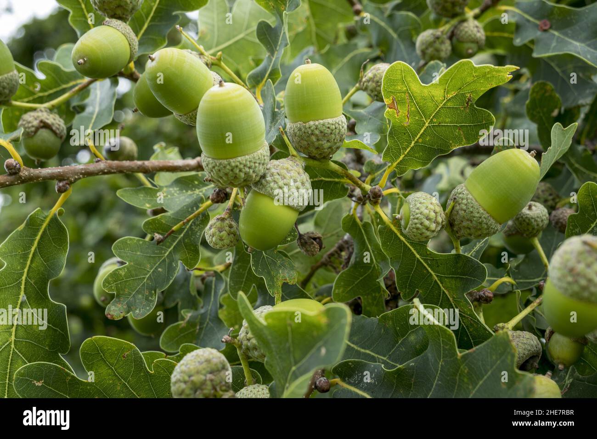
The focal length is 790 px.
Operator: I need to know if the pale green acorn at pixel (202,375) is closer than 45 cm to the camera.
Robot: yes
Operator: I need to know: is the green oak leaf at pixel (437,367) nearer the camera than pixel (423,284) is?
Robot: yes
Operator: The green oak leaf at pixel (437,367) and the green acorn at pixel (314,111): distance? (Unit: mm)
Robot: 78 mm
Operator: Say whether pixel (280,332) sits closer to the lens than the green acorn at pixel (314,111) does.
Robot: yes
